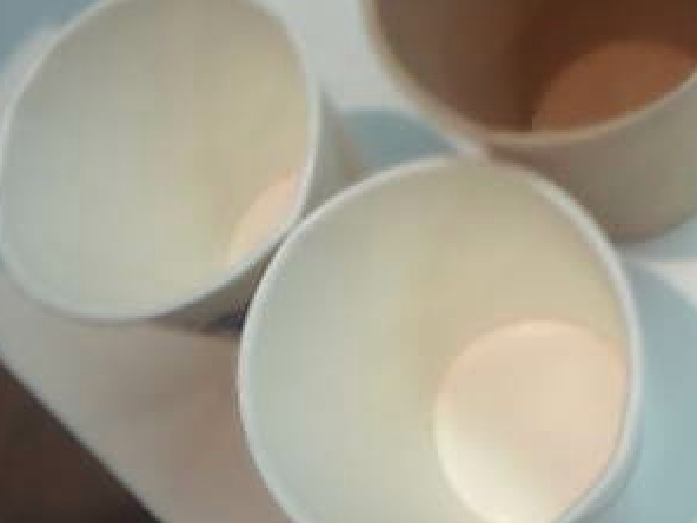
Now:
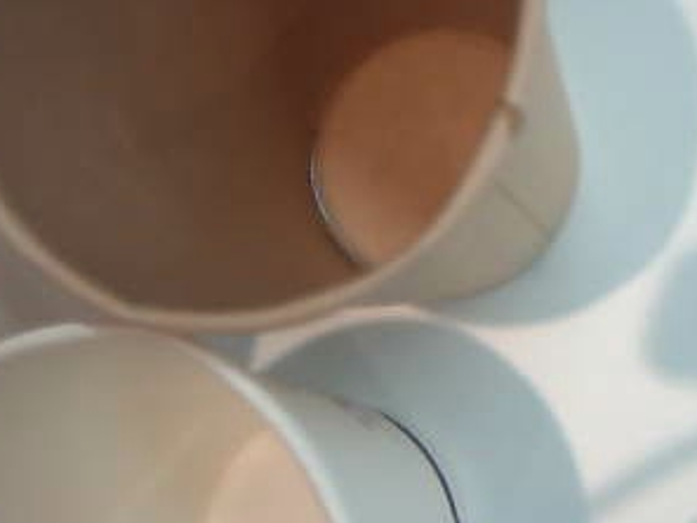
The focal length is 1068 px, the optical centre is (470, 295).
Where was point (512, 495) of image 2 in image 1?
[675, 384]
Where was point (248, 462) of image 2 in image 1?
[465, 358]
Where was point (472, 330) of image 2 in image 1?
[644, 263]
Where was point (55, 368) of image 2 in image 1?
[407, 202]
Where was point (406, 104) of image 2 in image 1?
[603, 95]
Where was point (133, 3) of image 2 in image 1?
out of view
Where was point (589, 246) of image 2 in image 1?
out of view
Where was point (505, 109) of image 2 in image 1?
out of view
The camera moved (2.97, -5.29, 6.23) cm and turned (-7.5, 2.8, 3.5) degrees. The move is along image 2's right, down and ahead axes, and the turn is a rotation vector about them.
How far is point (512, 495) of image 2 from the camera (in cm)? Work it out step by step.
Same point in image 1: (675, 384)
Lens distortion: small
Corrected for the turn = (675, 384) rotated by (7.5, -2.8, -3.5) degrees = (622, 233)
Parallax in y = 233 - 495 = -262 px
Pixels from centre = 233 - 295 = -62 px
Depth = (focal length * move down - pixels from centre * move ahead) / parallax = (1068 * (-5.29) - (-62) * 6.23) / (-262) = (-5649.72 - (-386.26)) / (-262) = -5263.46 / (-262) = 20.1 cm
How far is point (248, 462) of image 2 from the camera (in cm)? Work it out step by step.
Same point in image 1: (465, 358)
Lens distortion: small
Corrected for the turn = (465, 358) rotated by (7.5, -2.8, -3.5) degrees = (412, 220)
Parallax in y = 220 - 462 = -242 px
Pixels from centre = 220 - 295 = -75 px
Depth = (focal length * move down - pixels from centre * move ahead) / parallax = (1068 * (-5.29) - (-75) * 6.23) / (-242) = (-5649.72 - (-467.25)) / (-242) = -5182.47 / (-242) = 21.4 cm
